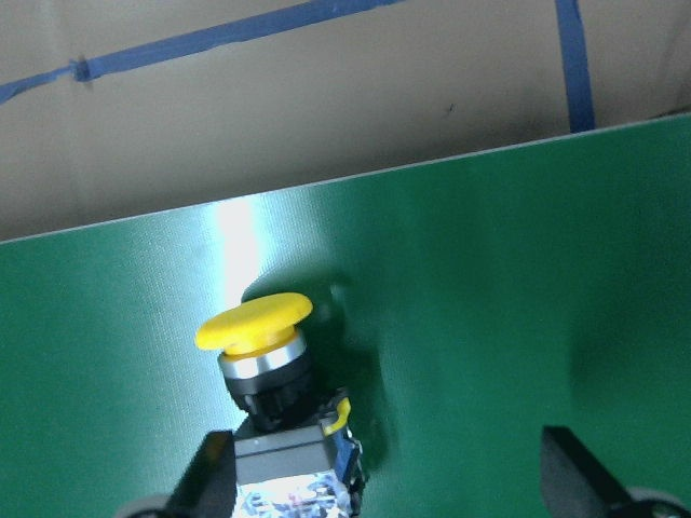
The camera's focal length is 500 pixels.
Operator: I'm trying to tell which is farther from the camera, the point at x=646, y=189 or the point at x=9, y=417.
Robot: In terms of distance to the camera, between the point at x=646, y=189 and the point at x=9, y=417 the larger belongs to the point at x=9, y=417.
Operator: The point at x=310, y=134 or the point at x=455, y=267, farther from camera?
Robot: Checking the point at x=310, y=134 against the point at x=455, y=267, the farther from the camera turns out to be the point at x=310, y=134.
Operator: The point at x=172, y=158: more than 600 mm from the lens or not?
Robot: nope
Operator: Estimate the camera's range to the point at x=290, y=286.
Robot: The point at x=290, y=286 appears at a camera distance of 182 mm.
